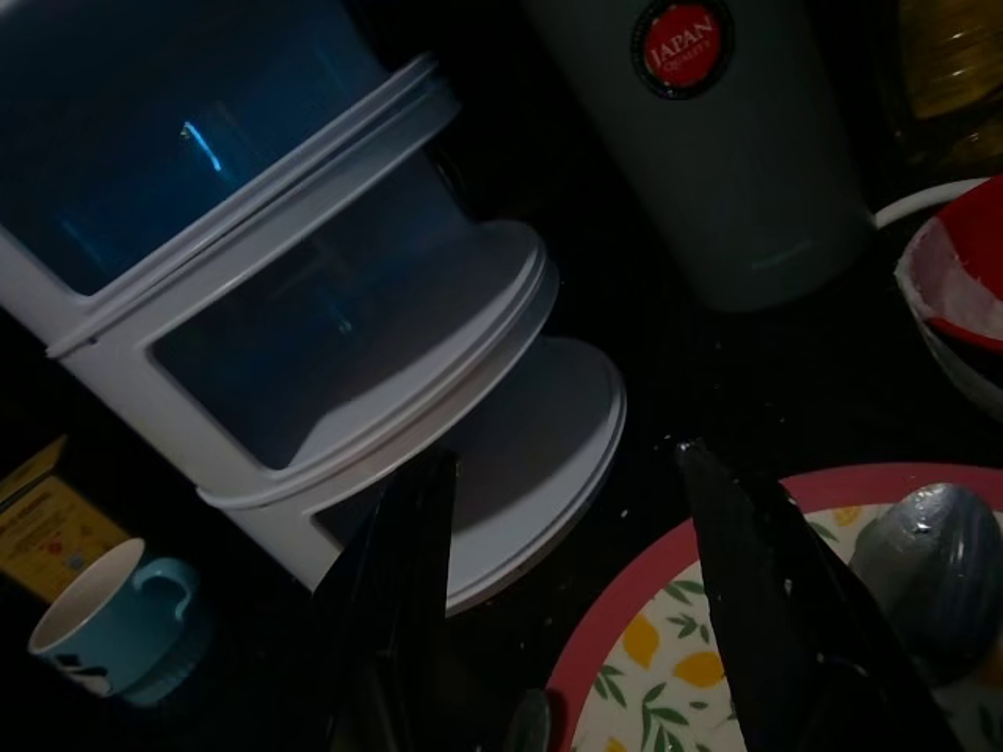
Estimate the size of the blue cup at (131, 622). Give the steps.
True size ≈ 9.6 cm
Edge pixels: (89, 690), (173, 558)
Size in the image = √((173 − 89)² + (690 − 558)²) = 156 px
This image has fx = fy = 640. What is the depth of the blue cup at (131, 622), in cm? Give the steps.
Depth = focal length × true size ÷ size in the image = 640 × 9.6 ÷ 156 = 39.4 cm
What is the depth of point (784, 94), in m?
0.32
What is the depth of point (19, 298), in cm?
24.7
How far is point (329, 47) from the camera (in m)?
0.37
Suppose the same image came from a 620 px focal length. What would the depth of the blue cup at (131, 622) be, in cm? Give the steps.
Depth = focal length × true size ÷ size in the image = 620 × 9.6 ÷ 156 = 38.2 cm
